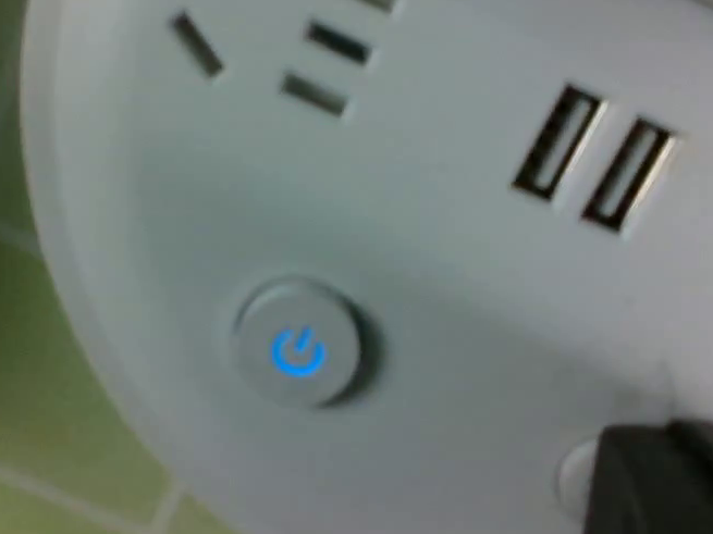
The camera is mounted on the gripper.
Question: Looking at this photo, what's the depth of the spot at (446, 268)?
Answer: 11.6cm

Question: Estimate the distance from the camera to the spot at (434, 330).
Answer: 11.9cm

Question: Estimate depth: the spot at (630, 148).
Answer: 11.2cm

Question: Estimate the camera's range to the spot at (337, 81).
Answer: 10.9cm

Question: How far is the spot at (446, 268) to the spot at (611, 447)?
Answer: 2.9cm

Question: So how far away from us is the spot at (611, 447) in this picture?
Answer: 11.9cm

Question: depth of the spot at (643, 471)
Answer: 11.2cm

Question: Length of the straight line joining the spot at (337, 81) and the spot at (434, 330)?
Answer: 3.2cm

